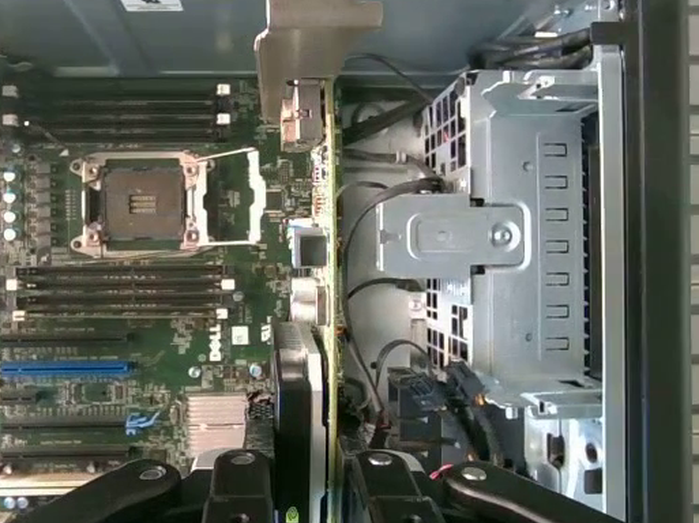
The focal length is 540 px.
Input: Suppose the image is mirrored so that its left and right trade places. Is the motherboard at (132,230) then on the left or right side?
Output: Right
Input: In a selfie-style mirrored version of this photo, is the motherboard at (132,230) on the right side?
Output: Yes
